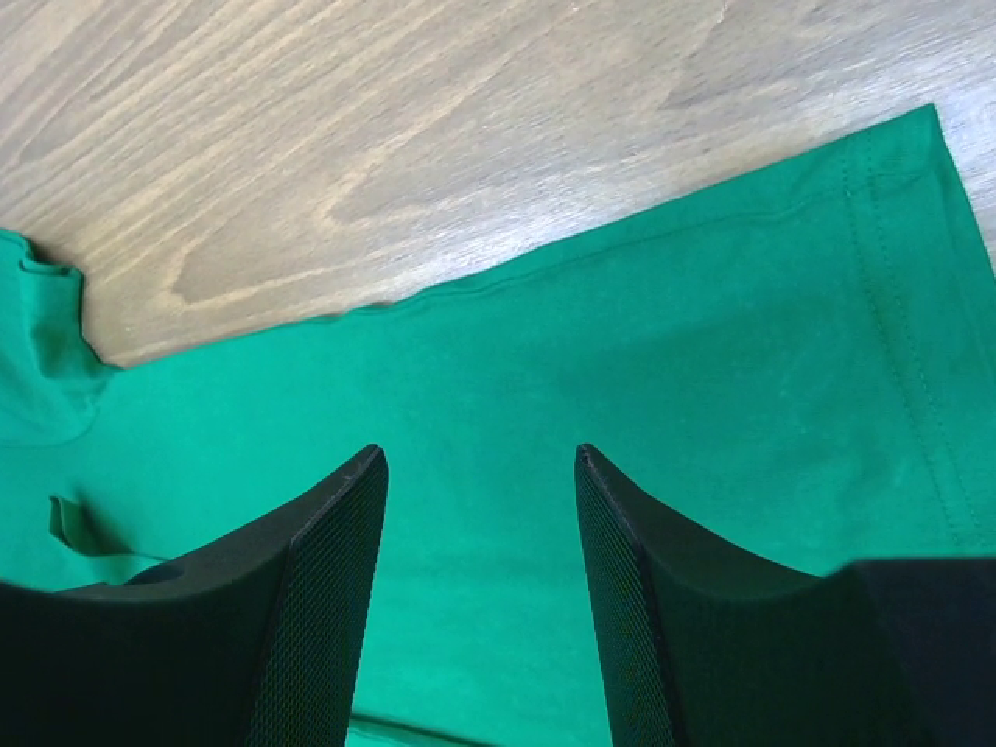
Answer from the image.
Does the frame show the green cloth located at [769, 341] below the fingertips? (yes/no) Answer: no
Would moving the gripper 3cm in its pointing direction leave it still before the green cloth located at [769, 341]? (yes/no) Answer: yes
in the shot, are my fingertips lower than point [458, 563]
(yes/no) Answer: no
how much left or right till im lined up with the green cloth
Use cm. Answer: right 8.7cm
